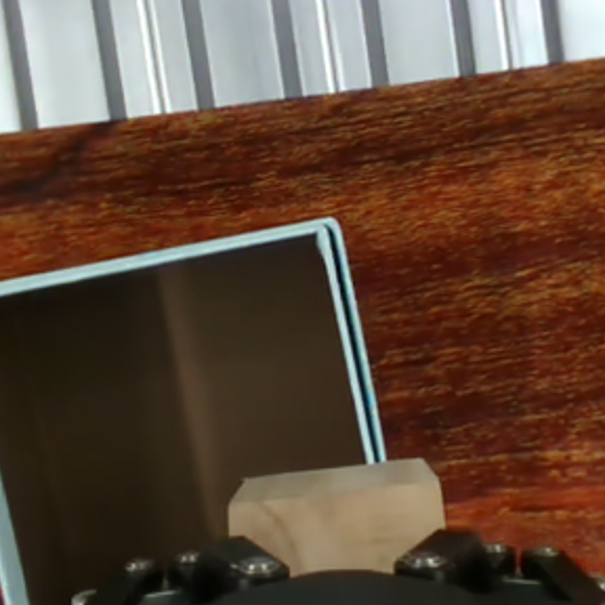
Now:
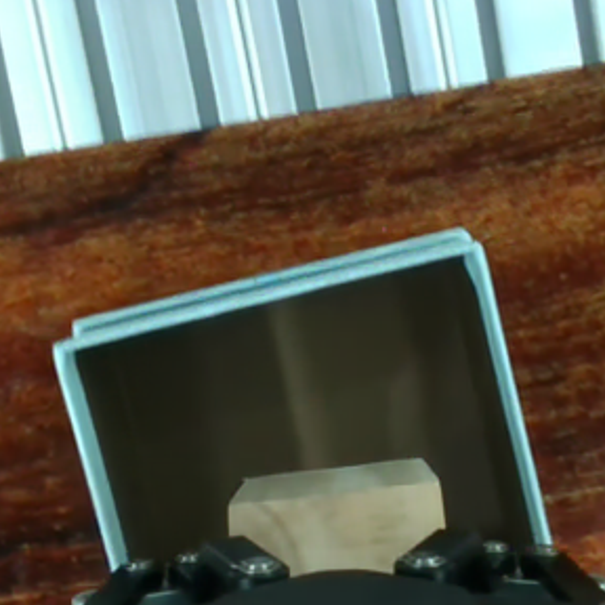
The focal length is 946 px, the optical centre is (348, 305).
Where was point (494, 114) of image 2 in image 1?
[376, 118]
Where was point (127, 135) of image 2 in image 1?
[42, 124]
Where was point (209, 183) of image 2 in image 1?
[113, 170]
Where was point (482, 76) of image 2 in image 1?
[366, 84]
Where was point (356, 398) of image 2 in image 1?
[238, 369]
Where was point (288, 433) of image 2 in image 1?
[175, 397]
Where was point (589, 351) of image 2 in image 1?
[457, 335]
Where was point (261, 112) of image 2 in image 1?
[164, 108]
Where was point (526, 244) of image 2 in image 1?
[402, 235]
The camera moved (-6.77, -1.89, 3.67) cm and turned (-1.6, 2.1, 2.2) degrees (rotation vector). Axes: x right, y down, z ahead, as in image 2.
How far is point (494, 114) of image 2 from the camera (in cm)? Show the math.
Same point in image 1: (376, 118)
Lens distortion: small
With the camera's turn undone = (376, 118) rotated by (1.6, -2.1, -2.2) degrees = (334, 90)
Disparity in x = 334 − 494 = -160 px
Pixels from centre = 334 − 348 = -14 px
Depth = (focal length × move right − pixels from centre × move ahead) / disparity = (946 × (-6.77) − (-14) × 3.67) / (-160) = (-6404.42 − (-51.38)) / (-160) = -6353.04 / (-160) = 39.7 cm
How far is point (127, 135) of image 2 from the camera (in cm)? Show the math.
Same point in image 1: (42, 124)
Lens distortion: small
With the camera's turn undone = (42, 124) rotated by (1.6, -2.1, -2.2) degrees = (-6, 107)
Disparity in x = -6 − 127 = -133 px
Pixels from centre = -6 − 348 = -354 px
Depth = (focal length × move right − pixels from centre × move ahead) / disparity = (946 × (-6.77) − (-354) × 3.67) / (-133) = (-6404.42 − (-1299.18)) / (-133) = -5105.24 / (-133) = 38.4 cm
